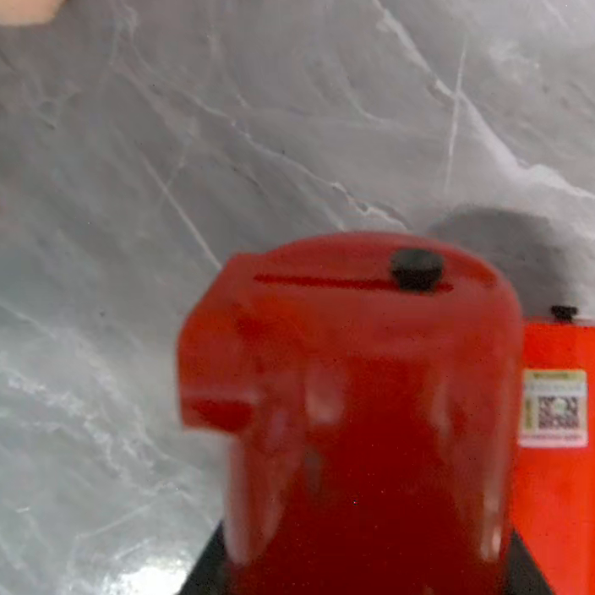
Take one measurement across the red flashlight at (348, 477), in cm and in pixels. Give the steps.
True size ~ 3.2 cm
Edges: (228, 477), (513, 477)
Size in the image = 513 - 228 = 285 px
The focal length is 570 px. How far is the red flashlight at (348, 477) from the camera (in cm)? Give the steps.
Depth = focal length * true size / size in the image = 570 * 3.2 / 285 = 6.4 cm
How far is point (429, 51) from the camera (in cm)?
14.8
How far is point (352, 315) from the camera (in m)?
0.063
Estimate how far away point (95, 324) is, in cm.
13.9
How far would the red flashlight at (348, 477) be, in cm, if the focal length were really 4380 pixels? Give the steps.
Depth = focal length * true size / size in the image = 4380 * 3.2 / 285 = 49.2 cm
